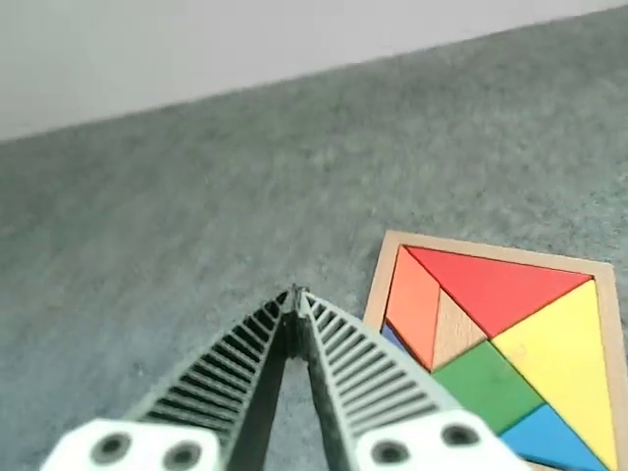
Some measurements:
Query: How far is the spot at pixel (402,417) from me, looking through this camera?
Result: 0.080 m, roughly.
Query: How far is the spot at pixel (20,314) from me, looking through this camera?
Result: 0.265 m, roughly.
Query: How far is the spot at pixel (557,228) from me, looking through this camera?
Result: 0.273 m, roughly.
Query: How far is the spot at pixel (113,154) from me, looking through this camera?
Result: 0.364 m, roughly.
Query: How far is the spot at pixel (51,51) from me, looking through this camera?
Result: 0.347 m, roughly.
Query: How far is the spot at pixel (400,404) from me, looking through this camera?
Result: 0.083 m, roughly.
